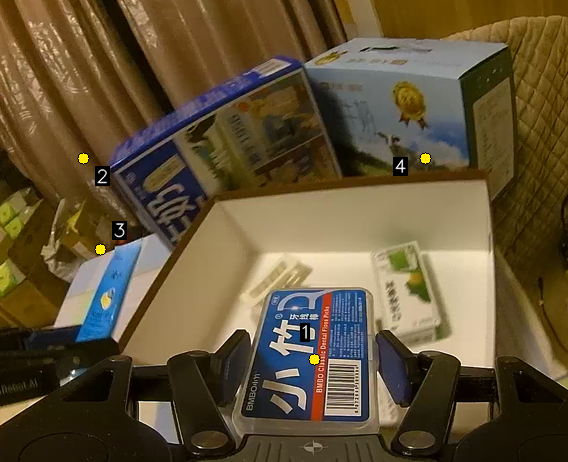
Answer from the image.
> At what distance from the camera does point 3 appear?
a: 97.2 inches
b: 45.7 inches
b: 45.7 inches
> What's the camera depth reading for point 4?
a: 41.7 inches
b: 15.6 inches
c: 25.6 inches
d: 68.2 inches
b: 15.6 inches
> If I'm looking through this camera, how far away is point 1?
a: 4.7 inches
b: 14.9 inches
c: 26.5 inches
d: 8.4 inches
a: 4.7 inches
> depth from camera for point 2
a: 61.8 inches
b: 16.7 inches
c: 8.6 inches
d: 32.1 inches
a: 61.8 inches
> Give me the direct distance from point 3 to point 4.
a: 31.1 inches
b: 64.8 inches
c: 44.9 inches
c: 44.9 inches
